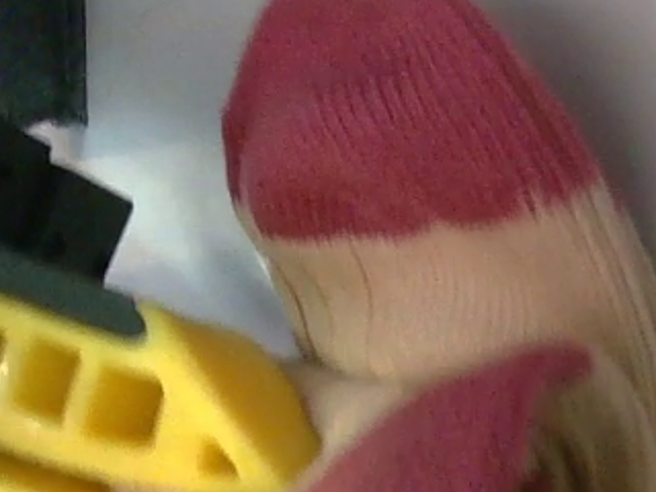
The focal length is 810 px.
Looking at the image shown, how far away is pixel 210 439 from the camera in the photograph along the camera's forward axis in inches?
4.58

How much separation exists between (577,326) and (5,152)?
0.371 feet

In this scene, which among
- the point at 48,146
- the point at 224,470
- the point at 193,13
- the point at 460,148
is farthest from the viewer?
the point at 193,13

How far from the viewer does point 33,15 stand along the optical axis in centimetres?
27.0

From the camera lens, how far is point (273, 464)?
115 millimetres

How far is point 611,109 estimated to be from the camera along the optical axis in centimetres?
9.8

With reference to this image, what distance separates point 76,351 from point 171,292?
0.12 m

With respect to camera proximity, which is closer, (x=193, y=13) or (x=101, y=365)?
(x=101, y=365)

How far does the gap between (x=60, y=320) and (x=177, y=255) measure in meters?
0.11

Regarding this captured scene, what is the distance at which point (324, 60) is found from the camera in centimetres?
10.9

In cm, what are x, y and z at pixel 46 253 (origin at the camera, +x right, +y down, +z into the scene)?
(-5.6, 0.2, 16.6)

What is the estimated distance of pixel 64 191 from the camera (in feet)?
0.55

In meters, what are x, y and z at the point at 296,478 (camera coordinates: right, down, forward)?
(-0.005, 0.034, 0.116)

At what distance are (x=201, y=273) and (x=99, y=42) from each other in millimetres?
86

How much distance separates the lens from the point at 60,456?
11.7 centimetres

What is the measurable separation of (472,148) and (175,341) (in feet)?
0.17

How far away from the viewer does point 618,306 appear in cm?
9.1

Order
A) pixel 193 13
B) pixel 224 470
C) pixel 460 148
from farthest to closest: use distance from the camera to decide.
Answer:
pixel 193 13 > pixel 224 470 > pixel 460 148

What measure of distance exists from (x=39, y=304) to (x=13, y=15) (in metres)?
0.18

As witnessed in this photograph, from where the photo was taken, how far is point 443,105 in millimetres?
96

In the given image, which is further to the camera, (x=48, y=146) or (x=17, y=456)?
(x=48, y=146)

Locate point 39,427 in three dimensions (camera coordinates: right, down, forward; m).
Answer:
(-0.041, 0.026, 0.117)
